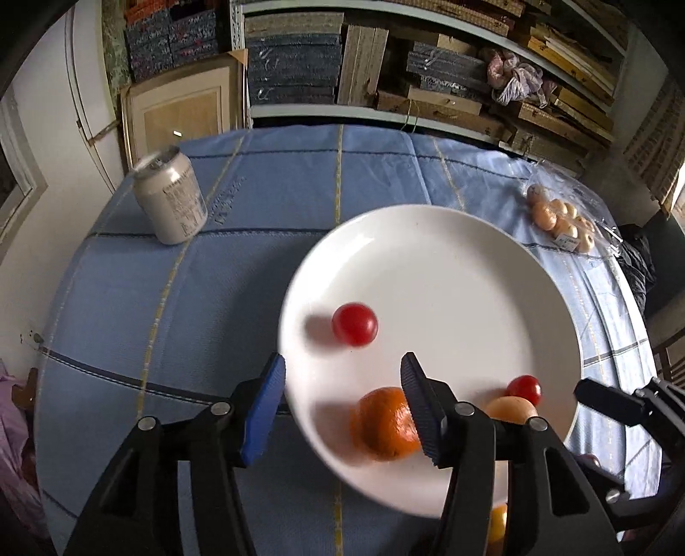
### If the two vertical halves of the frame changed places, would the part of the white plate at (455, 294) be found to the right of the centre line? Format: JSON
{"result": "no"}

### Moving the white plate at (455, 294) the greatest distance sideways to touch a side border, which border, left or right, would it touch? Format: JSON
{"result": "left"}

